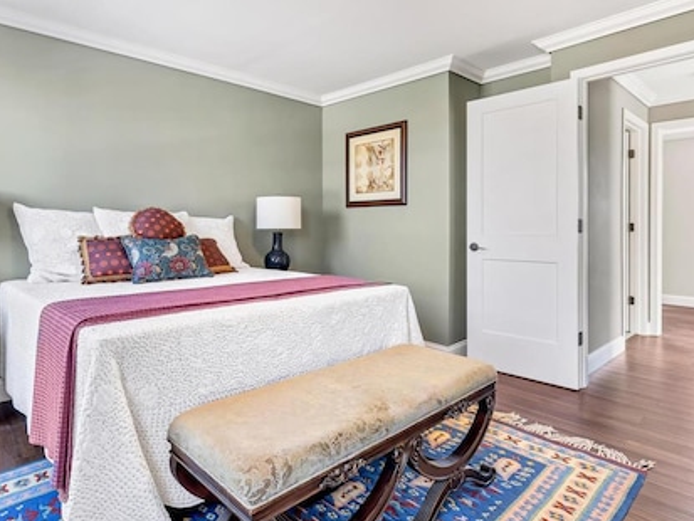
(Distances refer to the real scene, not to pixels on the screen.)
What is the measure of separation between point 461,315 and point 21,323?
3.06m

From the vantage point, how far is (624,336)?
13.8 feet

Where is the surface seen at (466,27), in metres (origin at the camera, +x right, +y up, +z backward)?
(0.78, 1.53, -2.96)

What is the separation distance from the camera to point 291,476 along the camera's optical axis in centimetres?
116

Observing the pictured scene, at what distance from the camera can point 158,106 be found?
10.7 ft

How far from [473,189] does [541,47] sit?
107 centimetres

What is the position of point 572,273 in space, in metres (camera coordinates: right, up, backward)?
(1.47, -0.08, -3.06)

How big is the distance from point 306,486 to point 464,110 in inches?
131

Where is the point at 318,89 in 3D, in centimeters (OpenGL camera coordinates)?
(-28, 164, -425)

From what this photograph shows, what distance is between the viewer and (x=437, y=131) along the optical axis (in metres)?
3.67

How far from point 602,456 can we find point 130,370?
208cm

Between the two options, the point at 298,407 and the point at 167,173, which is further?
the point at 167,173

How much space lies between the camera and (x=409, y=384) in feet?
5.51

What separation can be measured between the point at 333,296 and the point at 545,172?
1941mm

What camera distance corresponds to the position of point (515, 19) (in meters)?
2.86

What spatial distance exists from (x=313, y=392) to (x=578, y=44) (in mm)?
2936

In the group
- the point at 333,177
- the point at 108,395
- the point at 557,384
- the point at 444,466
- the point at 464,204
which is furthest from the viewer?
the point at 333,177

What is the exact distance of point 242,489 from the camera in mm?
1094

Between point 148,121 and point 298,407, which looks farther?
point 148,121

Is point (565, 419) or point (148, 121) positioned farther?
point (148, 121)

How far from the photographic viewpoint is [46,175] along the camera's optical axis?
8.99 feet

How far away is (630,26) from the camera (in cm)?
281

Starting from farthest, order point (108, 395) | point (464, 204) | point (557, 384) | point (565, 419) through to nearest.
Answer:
point (464, 204) > point (557, 384) > point (565, 419) > point (108, 395)
